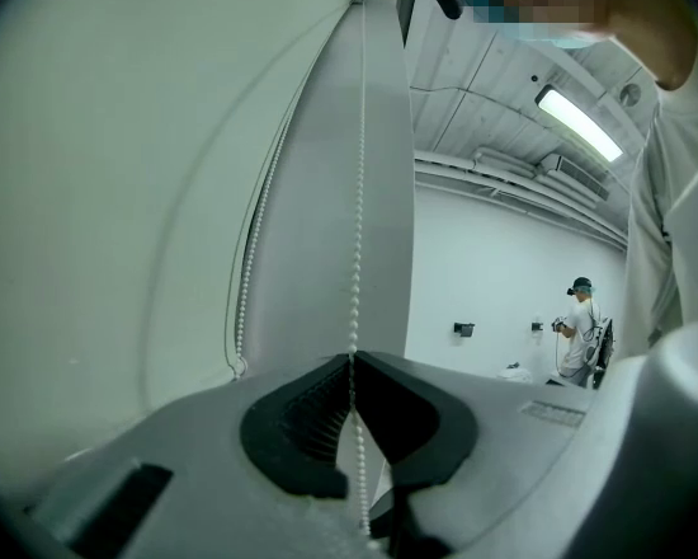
[request] Please report the distance between the lens and the point at (466, 333).
Options: 1.000m | 1.581m
[reply] 1.581m
[request] For this image, determine the depth of the point at (418, 275).
Options: 2.885m | 4.855m | 1.019m | 1.714m
[reply] 1.714m
[request] please estimate depth for the point at (443, 165)
Options: 2.508m | 1.410m
[reply] 1.410m
[request] Less than 0.62m from the camera: is that where the point at (368, 142) is?
Options: Yes | No
[reply] Yes
[request] How far away does the point at (413, 177) sit from the point where this was shot?
Options: 0.255m | 0.062m | 0.126m | 0.031m
[reply] 0.255m
[request] Along the viewing direction, how far away is the point at (325, 330)?
Options: 0.234m | 0.135m
[reply] 0.234m
[request] Is the point at (333, 220) less than 0.3m away from where the picture was taken?
Options: Yes | No
[reply] Yes
